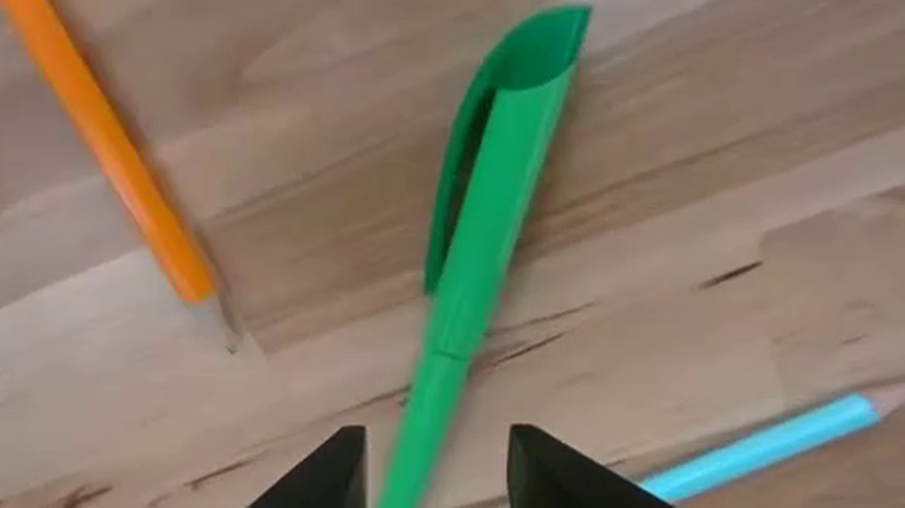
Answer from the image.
The orange pencil at 38,24 should sit in the middle of the final image. Trimming is not allowed, only adding canvas: which side, right or left?
left
If the gripper ignored the item closer to the image's bottom edge, which of the green pen at 515,97 or the light blue stick at 848,416 would it pick?
the green pen
Looking at a see-through print of this image from behind, is the light blue stick at 848,416 to the right or left of the green pen at 515,97?
left
Which way does the orange pencil at 38,24 travel if it's shoved outward, away from the photo's middle, left or right?
left
Suppose I flip the picture like a mirror. Where does the green pen at 515,97 land relative to the light blue stick at 848,416: left or right?
right
